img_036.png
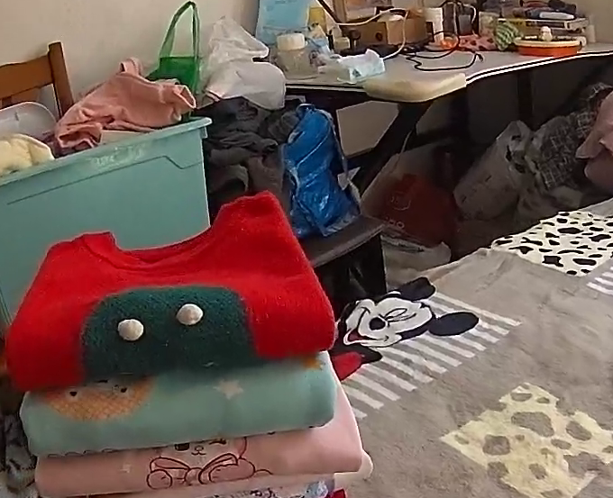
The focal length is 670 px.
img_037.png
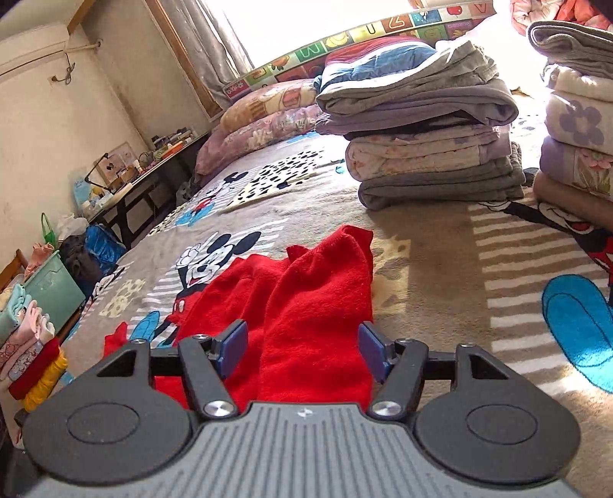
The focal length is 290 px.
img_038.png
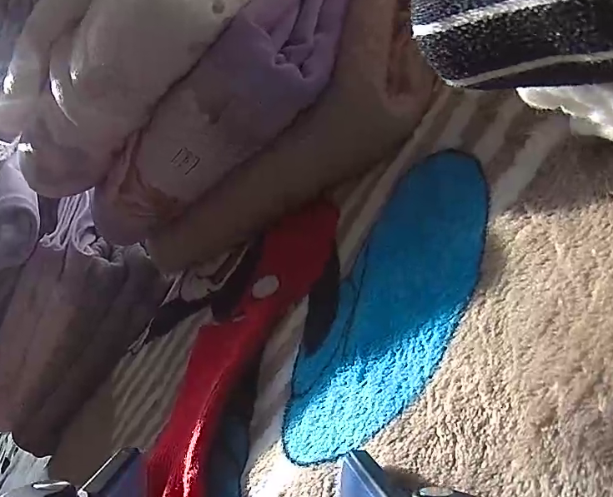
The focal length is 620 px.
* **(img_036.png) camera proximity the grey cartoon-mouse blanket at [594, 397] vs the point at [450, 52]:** The grey cartoon-mouse blanket at [594, 397].
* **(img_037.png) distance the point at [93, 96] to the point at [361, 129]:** 2.4 m.
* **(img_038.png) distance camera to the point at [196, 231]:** 0.3 m.
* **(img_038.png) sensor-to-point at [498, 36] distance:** 0.1 m.
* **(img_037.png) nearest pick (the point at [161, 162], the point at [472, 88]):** The point at [472, 88].
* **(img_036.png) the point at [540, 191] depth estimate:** 1.7 m.
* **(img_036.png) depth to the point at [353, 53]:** 1.8 m.
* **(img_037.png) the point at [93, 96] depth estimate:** 1.5 m.
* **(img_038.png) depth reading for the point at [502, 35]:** 0.1 m.
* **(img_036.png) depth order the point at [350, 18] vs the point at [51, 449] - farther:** The point at [350, 18].
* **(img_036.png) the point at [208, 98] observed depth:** 1.3 m.
